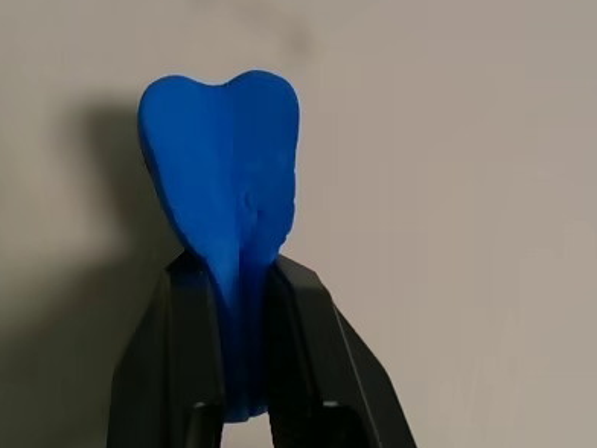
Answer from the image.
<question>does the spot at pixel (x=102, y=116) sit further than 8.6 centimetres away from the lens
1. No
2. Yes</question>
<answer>2. Yes</answer>
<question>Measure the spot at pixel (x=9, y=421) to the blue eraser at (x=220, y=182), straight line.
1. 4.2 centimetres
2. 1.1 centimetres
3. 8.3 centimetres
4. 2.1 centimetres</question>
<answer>3. 8.3 centimetres</answer>
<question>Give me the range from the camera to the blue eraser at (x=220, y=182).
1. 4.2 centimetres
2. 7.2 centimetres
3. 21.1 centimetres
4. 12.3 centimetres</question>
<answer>4. 12.3 centimetres</answer>
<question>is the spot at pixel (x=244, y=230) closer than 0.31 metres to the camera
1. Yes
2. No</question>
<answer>1. Yes</answer>
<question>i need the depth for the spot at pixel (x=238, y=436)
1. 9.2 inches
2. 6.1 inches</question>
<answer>2. 6.1 inches</answer>
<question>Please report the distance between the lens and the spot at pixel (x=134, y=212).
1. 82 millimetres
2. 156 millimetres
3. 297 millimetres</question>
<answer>2. 156 millimetres</answer>
